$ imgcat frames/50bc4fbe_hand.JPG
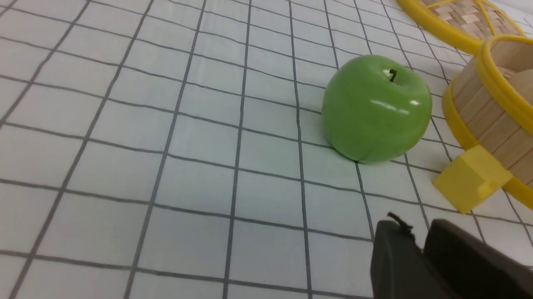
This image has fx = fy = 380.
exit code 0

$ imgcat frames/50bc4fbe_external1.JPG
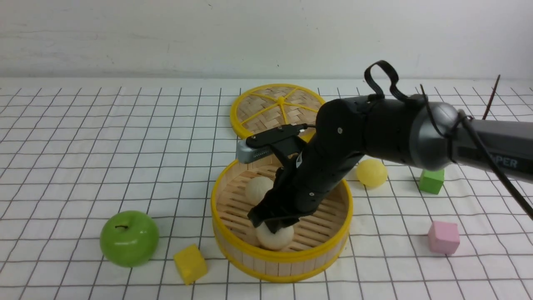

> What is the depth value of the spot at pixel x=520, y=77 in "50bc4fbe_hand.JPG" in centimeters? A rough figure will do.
37cm.
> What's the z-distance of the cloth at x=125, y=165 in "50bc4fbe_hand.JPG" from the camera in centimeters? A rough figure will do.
23cm.
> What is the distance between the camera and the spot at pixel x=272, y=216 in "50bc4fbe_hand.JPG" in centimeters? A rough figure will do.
24cm.
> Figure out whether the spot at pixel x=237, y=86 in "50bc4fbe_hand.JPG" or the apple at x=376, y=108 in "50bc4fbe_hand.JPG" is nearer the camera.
The apple at x=376, y=108 in "50bc4fbe_hand.JPG".
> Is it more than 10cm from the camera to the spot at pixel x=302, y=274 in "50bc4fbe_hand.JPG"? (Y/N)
Y.
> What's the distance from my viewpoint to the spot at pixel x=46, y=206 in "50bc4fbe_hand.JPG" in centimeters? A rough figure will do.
20cm.
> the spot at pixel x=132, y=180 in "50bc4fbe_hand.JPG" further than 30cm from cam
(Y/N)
N.
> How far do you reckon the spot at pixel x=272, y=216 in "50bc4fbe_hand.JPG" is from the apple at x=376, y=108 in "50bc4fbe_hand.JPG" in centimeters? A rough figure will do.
10cm.
